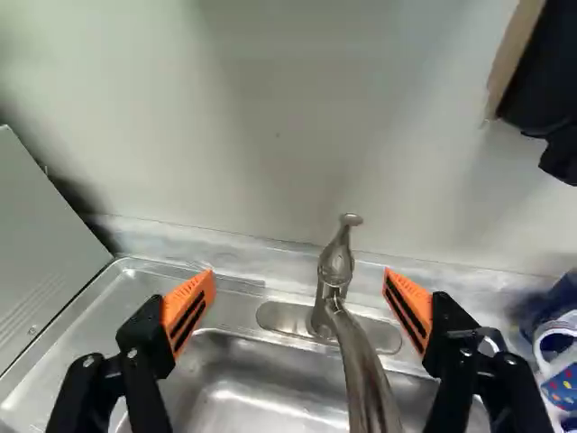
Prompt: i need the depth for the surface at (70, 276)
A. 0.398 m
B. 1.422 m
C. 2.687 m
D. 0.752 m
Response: A

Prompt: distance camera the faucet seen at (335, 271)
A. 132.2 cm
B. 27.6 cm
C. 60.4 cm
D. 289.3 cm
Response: B

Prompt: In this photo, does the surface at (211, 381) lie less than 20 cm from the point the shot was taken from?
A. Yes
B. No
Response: B

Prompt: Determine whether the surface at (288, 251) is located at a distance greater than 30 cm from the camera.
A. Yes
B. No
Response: A

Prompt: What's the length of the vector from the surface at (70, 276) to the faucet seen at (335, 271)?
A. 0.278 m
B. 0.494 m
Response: B

